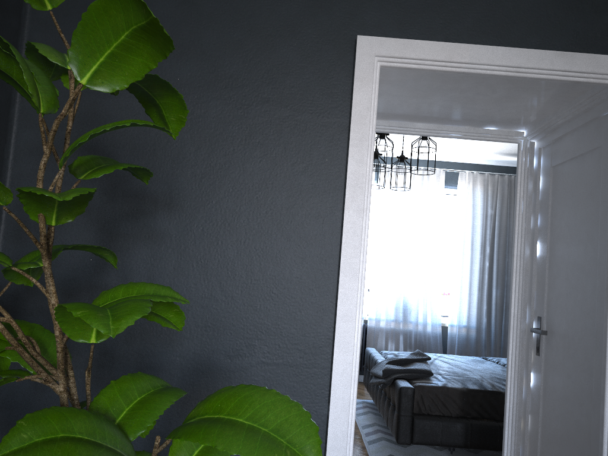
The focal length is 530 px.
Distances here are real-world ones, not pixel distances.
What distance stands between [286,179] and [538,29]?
1.21 metres

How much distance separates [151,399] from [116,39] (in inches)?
27.1

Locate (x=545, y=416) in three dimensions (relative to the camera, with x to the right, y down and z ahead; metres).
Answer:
(1.25, 0.93, 2.71)

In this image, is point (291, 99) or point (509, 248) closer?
point (291, 99)

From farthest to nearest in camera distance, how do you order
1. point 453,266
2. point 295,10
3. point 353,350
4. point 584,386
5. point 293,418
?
point 453,266 → point 584,386 → point 295,10 → point 353,350 → point 293,418

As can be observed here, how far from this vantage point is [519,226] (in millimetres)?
3044

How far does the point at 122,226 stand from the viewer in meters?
2.10

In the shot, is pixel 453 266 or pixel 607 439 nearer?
pixel 607 439

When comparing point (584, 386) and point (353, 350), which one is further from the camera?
point (584, 386)

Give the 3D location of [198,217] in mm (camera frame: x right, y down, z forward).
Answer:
(-424, -75, 2104)

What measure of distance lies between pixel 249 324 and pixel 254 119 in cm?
82

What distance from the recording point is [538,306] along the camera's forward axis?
113 inches

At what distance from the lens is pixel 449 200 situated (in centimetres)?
715

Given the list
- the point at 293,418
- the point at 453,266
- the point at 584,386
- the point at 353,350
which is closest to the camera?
the point at 293,418

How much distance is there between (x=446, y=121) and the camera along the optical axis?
9.82 ft

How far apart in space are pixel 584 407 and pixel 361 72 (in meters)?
1.78

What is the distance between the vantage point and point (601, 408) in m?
2.07

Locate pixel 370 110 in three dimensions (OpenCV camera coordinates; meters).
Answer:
(0.27, -0.51, 2.11)

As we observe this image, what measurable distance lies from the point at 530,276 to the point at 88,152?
238cm

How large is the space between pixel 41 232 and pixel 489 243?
6.35 m

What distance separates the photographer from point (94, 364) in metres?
2.06

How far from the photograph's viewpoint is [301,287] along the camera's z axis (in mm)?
2088

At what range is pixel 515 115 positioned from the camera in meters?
2.80
